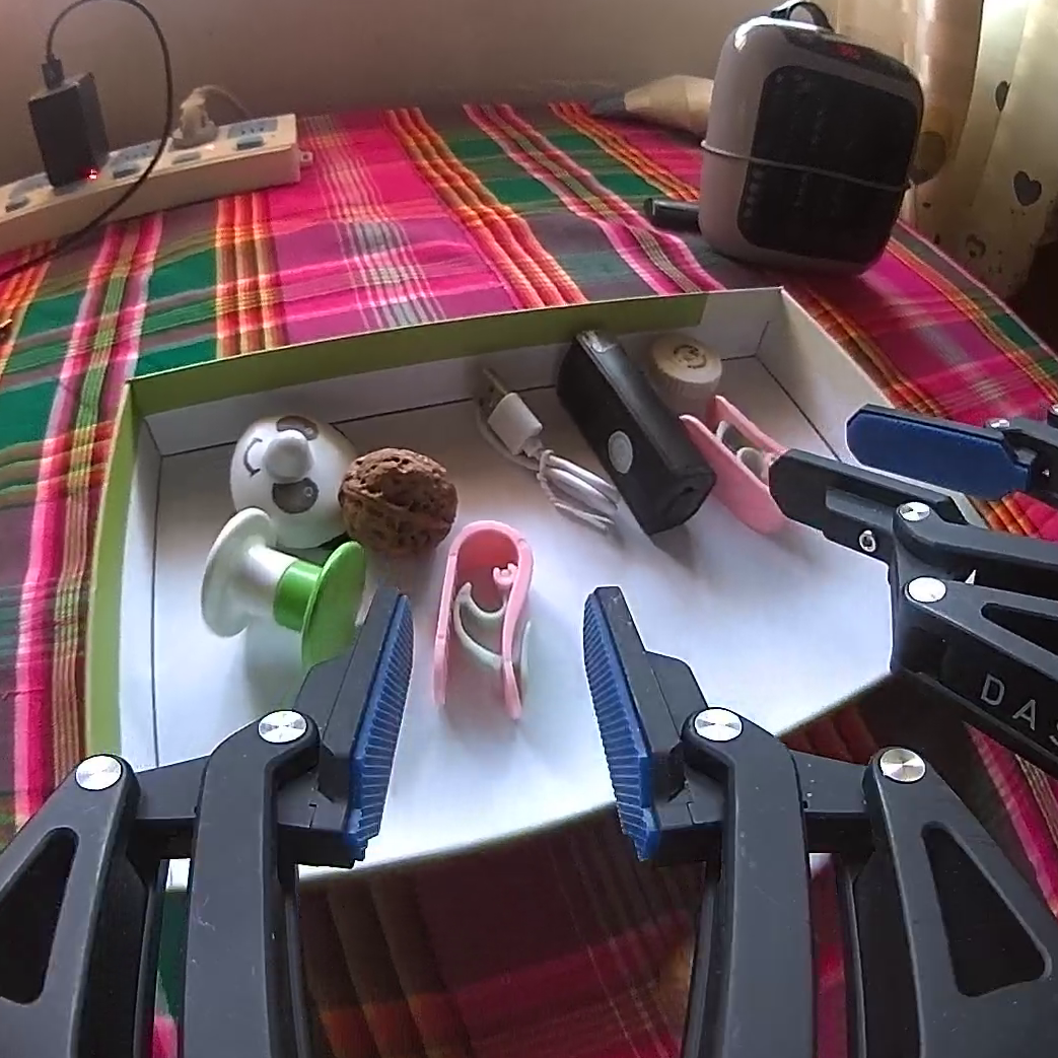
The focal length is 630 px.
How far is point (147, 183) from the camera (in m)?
0.312
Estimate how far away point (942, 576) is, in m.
0.094
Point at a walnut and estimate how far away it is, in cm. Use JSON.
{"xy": [396, 496], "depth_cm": 15.7}
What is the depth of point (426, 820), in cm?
12.4
